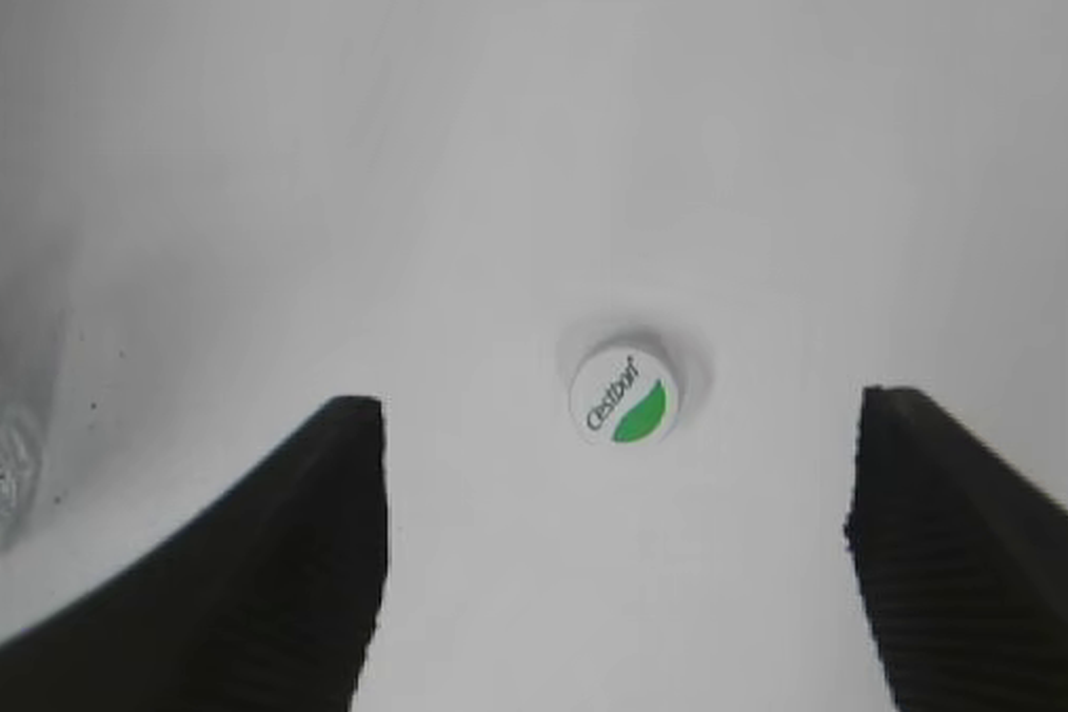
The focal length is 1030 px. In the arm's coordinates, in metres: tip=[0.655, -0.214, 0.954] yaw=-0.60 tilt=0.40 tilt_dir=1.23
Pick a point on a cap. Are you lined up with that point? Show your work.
Cap: at (624, 392)
Going straight down, the gripper lands at: (678, 310)
Error right in the image ≈ -0.016 m
Error up in the image ≈ -0.024 m
Image right, in the arm's axes = (cos(yaw), sin(yaw)) = (cos(-0.60), sin(-0.60)) = (0.825, -0.565)
Image up, in the arm's axes = (-sin(yaw), cos(yaw)) = (0.565, 0.825)
Move = error right × image right + error up × image up = -0.016 × (0.825, -0.565) + (-0.024) × (0.565, 0.825) = (-0.027, -0.011) m
New position = tip + move = (0.655, -0.214) + (-0.027, -0.011) = (0.628, -0.225) m
Distance to move = √((-0.027)² + (-0.011)²) = 0.029 m
Lined up (within 0.02 m)? 0.029 ≥ 0.02, so no
